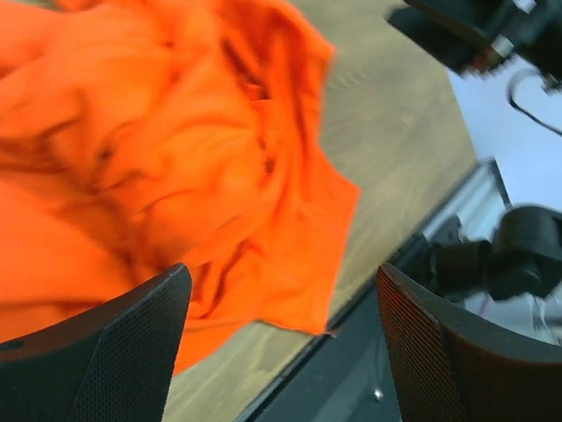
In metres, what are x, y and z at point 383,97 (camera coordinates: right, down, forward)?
(0.125, -0.137, 0.476)

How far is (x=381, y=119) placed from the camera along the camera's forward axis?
1.519ft

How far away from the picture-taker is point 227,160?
21.4 centimetres

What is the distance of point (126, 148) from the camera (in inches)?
7.36

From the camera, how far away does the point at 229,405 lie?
0.849 ft

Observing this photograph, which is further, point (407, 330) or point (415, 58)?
point (415, 58)

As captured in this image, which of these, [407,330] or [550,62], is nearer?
[407,330]

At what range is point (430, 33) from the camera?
32.2 cm

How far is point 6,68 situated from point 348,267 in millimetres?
289

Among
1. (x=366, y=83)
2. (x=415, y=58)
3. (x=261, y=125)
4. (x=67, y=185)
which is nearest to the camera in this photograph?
(x=67, y=185)

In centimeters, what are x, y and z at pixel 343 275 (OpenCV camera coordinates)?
(5.8, 6.0, 36.2)

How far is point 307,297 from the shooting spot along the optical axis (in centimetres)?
32.1

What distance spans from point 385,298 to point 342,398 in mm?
228

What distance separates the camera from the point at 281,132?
0.266m

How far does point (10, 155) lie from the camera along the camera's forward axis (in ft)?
0.631

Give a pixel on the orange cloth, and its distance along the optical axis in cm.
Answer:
(145,150), 18.9 cm

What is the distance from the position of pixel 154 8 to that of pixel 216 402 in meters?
0.241

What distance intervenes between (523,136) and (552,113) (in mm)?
53
